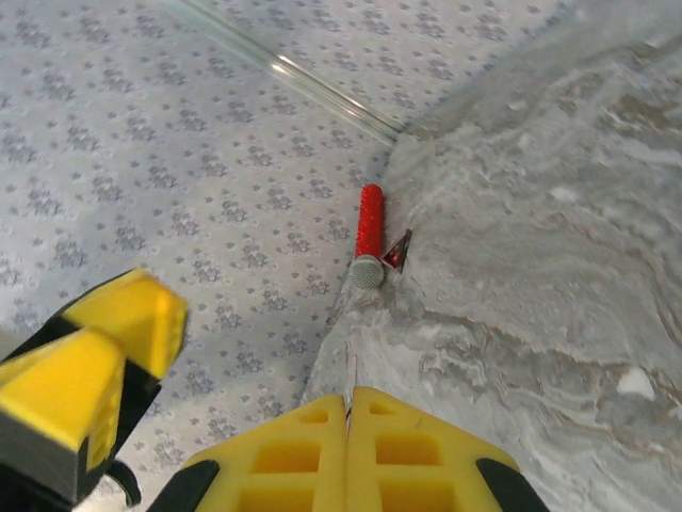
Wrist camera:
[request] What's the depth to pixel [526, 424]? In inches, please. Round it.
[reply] 12
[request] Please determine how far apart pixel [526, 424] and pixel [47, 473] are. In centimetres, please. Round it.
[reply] 29
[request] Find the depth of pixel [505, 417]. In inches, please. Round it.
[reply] 13
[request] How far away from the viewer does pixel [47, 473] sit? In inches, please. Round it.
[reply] 6
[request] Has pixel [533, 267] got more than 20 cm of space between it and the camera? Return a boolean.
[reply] True
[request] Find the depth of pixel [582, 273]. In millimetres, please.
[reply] 319
